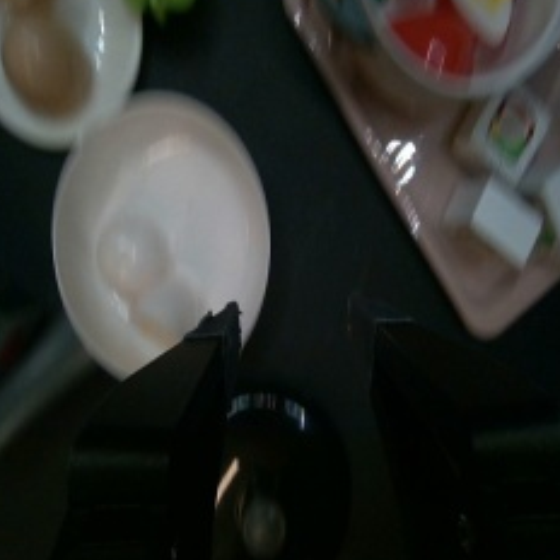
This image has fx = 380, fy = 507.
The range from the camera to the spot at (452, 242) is 24.4 cm.
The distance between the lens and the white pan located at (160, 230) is 23.3 cm.
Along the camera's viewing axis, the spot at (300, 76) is 23.8 cm out.
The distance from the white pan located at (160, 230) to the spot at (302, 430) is 13.0 cm.
